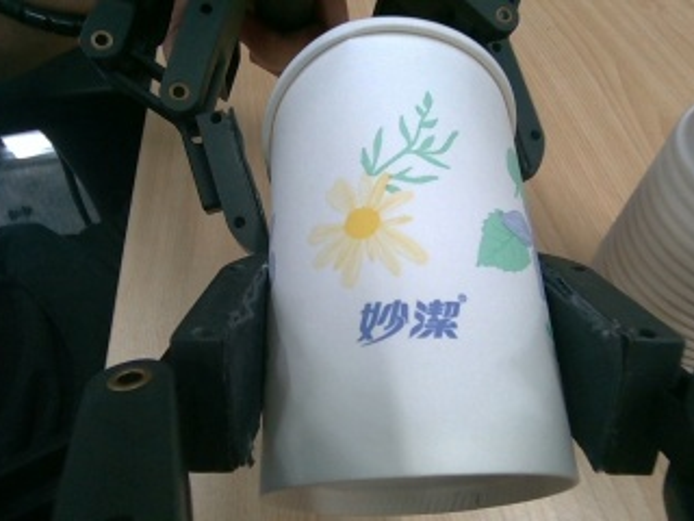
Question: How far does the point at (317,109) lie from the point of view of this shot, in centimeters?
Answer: 8.7 cm from the camera.

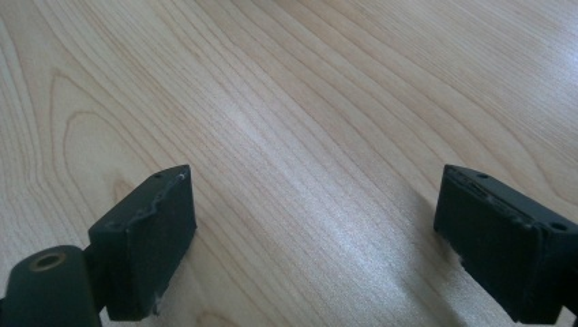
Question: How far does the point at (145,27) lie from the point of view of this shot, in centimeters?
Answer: 15.2 cm from the camera.

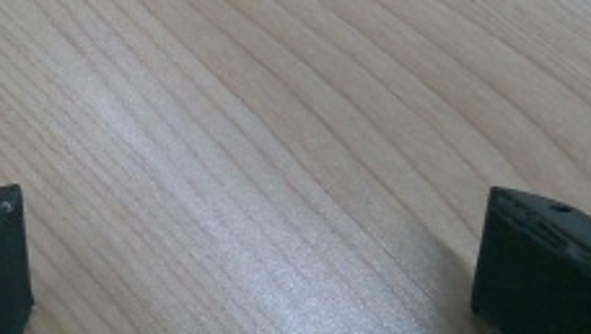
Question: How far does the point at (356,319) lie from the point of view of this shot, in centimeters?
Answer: 10.5 cm from the camera.

